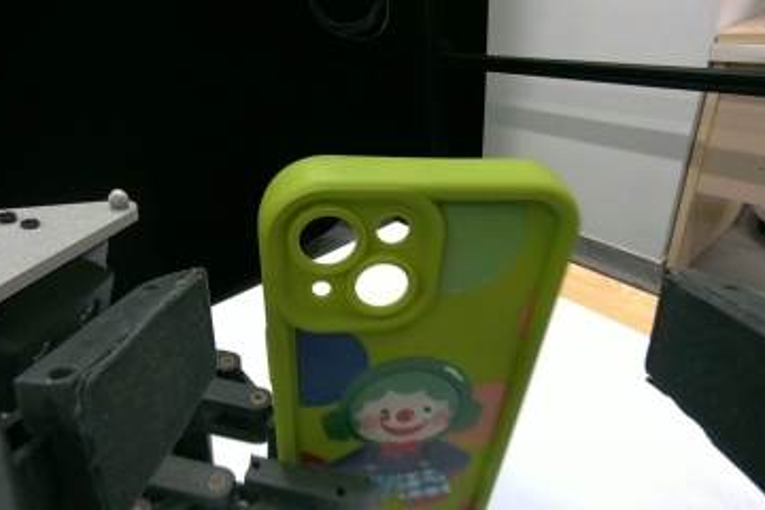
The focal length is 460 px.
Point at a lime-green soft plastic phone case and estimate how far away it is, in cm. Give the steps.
Position in the image: (406, 324)
Endpoints: (268, 329), (542, 335)
Apparent size = √((542 − 268)² + (335 − 329)²) = 274 px
Actual size ≈ 7.1 cm
Distance = focal length × actual size ÷ apparent size = 460 × 7.1 ÷ 274 = 11.9 cm
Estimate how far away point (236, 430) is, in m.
0.17
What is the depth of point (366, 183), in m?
0.09
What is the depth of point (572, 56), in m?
1.41
